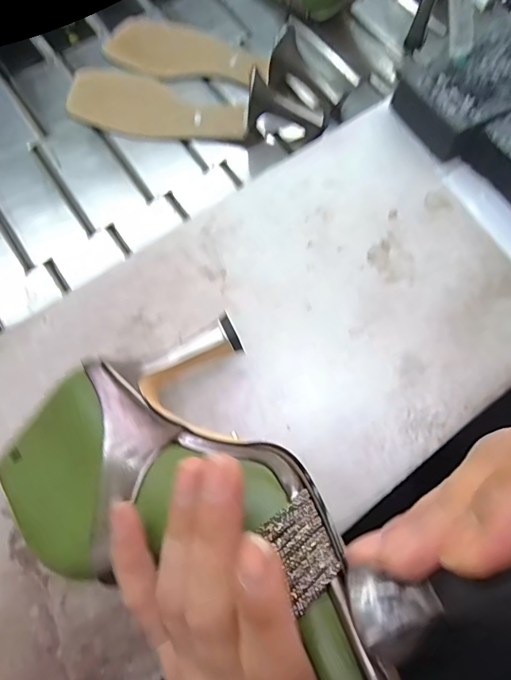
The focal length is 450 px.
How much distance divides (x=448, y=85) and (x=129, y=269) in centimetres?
30.2

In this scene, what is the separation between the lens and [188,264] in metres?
0.350

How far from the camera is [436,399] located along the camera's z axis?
31.8 centimetres

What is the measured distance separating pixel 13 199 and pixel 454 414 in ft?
1.414

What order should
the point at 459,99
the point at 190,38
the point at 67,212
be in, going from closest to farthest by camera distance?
the point at 459,99, the point at 67,212, the point at 190,38

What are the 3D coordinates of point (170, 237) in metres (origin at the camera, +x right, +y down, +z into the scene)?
(-0.067, -0.082, 0.361)

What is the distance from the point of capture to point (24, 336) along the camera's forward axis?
0.329 m

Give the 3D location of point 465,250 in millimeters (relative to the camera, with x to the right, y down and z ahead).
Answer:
(164, -70, 356)

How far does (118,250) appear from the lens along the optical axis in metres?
0.418

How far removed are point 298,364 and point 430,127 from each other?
0.229m

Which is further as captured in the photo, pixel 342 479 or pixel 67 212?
pixel 67 212

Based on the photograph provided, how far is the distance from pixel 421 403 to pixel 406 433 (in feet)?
0.080

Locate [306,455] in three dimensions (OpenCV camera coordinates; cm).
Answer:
(3.5, 7.8, 30.8)

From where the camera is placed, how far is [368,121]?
40.2cm

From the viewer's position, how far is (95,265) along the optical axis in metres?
0.414

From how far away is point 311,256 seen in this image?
35.5 cm

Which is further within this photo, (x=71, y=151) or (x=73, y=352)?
(x=71, y=151)

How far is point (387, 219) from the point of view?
14.44 inches

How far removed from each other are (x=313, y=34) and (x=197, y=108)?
0.169 metres

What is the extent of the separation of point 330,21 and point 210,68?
6.13 inches

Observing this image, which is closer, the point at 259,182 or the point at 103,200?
the point at 259,182

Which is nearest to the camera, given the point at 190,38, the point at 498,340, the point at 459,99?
the point at 498,340

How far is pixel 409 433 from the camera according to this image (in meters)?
0.311
